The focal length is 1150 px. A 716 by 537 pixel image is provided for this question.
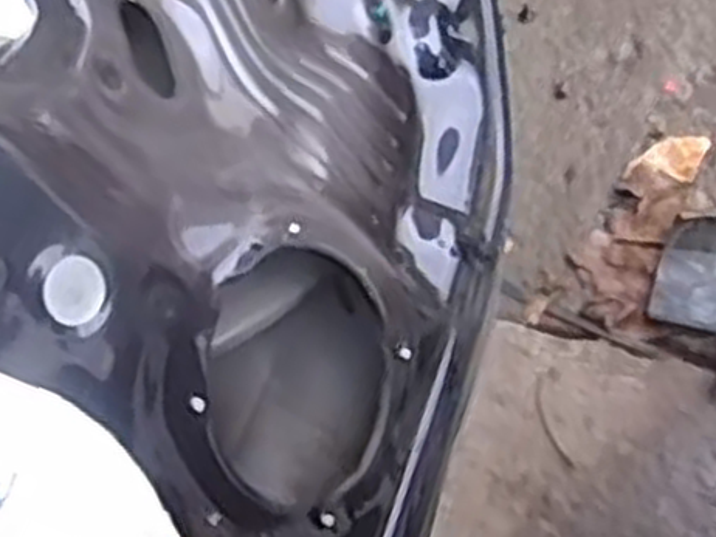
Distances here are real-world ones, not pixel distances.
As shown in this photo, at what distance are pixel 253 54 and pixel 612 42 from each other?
0.519m

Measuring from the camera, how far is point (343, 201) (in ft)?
2.296

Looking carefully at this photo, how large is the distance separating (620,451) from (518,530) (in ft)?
0.320

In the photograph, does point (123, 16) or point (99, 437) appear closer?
point (99, 437)

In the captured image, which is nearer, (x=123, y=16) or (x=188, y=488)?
(x=188, y=488)

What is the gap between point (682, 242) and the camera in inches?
36.20

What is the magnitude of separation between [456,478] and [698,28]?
1.718 feet

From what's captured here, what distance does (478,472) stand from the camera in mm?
838

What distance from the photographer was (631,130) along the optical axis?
1033mm

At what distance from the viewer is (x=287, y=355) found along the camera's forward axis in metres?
0.743

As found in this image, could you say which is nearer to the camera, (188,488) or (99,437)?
(99,437)

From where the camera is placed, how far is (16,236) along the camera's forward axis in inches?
19.50

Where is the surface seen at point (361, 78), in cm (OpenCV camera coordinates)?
(0.3, -12.9, 78.0)

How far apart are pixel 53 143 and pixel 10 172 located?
30mm

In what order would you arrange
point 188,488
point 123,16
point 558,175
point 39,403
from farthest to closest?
1. point 558,175
2. point 123,16
3. point 188,488
4. point 39,403

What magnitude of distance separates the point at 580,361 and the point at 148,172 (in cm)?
43.4

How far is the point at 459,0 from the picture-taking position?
863 mm

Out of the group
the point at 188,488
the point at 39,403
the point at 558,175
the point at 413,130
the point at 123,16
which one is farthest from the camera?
the point at 558,175

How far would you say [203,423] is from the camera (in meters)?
0.564

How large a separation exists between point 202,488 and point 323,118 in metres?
0.269

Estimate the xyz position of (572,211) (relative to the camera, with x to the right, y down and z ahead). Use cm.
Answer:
(18.6, -5.0, 99.1)

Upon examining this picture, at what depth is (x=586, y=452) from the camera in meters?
0.834

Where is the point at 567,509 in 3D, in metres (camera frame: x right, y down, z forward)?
(0.149, 0.171, 0.813)
